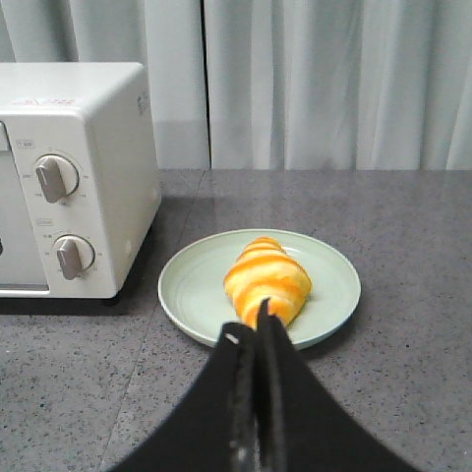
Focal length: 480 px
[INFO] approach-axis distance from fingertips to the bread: 30.6 cm.
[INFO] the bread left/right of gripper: Right.
